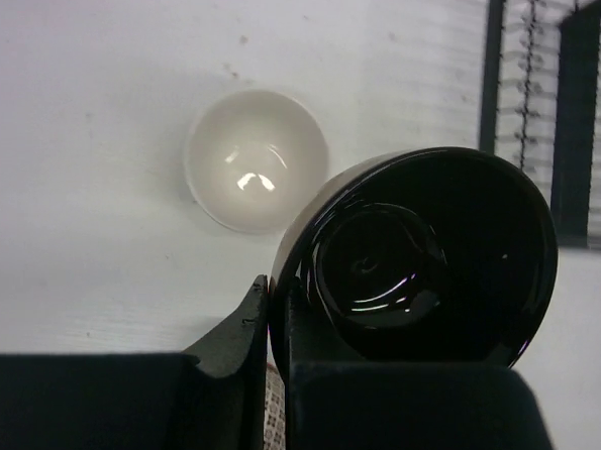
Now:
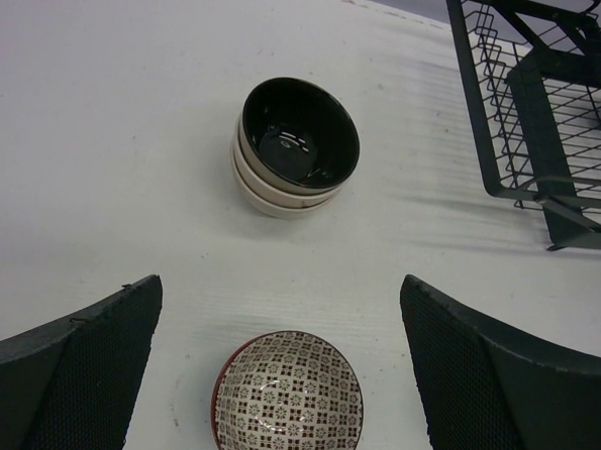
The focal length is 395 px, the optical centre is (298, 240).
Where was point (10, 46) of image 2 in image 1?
out of view
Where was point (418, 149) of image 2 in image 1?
[423, 125]
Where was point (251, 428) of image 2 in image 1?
hidden
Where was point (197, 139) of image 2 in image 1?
[160, 117]
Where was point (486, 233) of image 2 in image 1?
hidden
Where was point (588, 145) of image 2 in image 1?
out of view
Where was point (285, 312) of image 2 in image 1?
hidden
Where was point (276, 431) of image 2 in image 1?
hidden
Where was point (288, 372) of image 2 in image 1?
hidden
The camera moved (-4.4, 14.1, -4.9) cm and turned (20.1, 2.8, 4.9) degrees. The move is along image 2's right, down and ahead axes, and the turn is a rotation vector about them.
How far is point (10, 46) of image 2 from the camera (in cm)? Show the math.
Match in image 1: out of view, so can't triangulate
Depth ≈ 41.4 cm
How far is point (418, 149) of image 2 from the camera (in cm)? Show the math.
Match in image 1: (423, 125)
Lens distortion: small
With the camera's turn undone = (423, 125) rotated by (-20.1, -2.8, -4.9) degrees = (393, 258)
Parallax in y = 258 - 149 = 109 px
Pixels from centre = 258 - 240 = 18 px
Depth = (focal length * move down - pixels from centre * move ahead) / parallax = (395 * 14.1 - 18 * (-4.9)) / 109 = (5569.5 - (-88.2)) / 109 = 5657.7 / 109 = 51.9 cm
